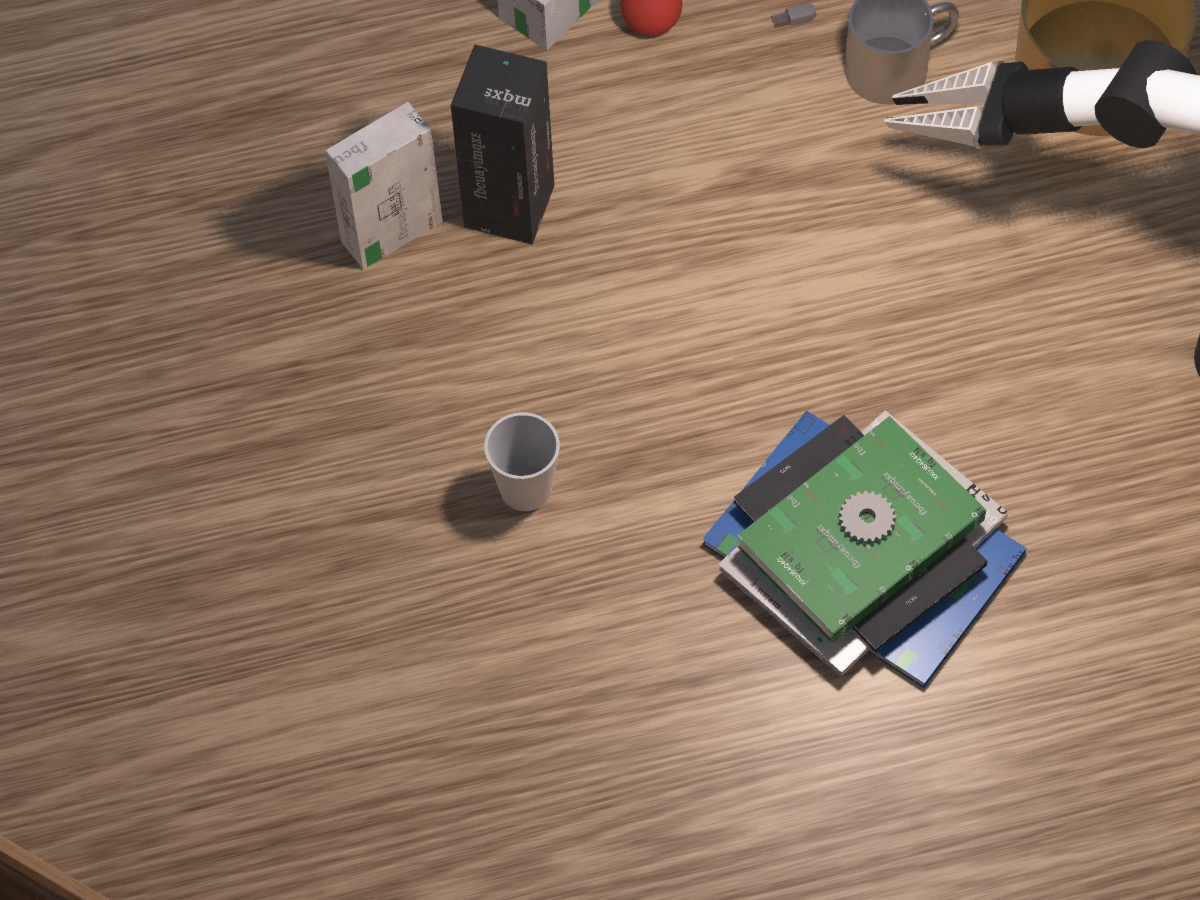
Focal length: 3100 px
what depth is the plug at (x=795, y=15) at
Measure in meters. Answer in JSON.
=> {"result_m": 3.13}
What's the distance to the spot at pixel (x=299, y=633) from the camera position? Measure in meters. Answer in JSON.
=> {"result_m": 2.84}
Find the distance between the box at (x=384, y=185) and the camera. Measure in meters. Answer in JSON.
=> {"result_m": 2.92}
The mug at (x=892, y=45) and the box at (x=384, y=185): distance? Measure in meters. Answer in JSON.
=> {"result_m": 0.56}
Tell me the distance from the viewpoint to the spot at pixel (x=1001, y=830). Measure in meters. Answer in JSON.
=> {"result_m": 2.73}
